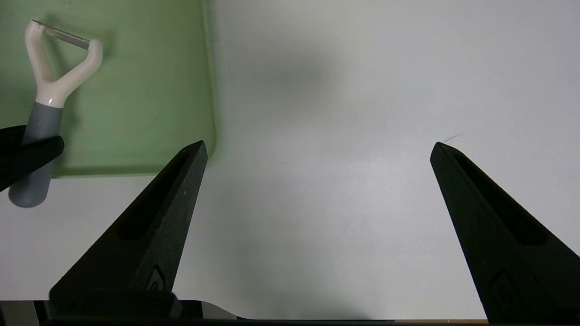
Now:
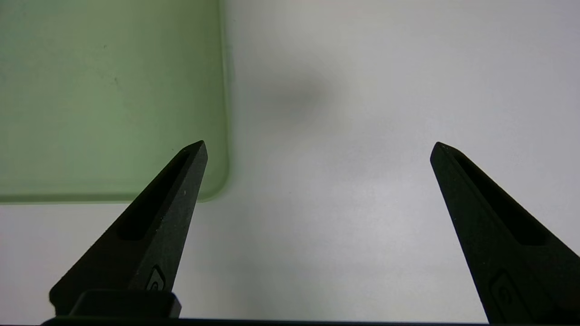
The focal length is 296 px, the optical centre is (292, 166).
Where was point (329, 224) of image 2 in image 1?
[325, 195]
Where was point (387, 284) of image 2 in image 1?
[382, 253]
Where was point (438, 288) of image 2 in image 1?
[432, 256]
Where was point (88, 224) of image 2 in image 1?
[86, 198]
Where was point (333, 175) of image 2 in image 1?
[329, 146]
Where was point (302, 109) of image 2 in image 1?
[297, 79]
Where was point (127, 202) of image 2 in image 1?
[125, 177]
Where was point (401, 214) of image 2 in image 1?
[397, 185]
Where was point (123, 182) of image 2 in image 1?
[118, 156]
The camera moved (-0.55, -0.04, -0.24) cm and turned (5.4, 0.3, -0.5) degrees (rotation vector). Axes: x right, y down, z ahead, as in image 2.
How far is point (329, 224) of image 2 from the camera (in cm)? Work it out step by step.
Match in image 1: (325, 195)
Lens distortion: small
Without the rotation = (325, 195) rotated by (-5.4, -0.3, 0.5) degrees = (323, 224)
Shift in x = 323 - 329 = -6 px, too small to triangulate
Estimated depth ~ 28.2 cm
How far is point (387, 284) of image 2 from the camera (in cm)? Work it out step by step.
Match in image 1: (382, 253)
Lens distortion: small
Without the rotation = (382, 253) rotated by (-5.4, -0.3, 0.5) degrees = (382, 285)
Shift in x = 382 - 387 = -5 px, too small to triangulate
Estimated depth ~ 28.5 cm
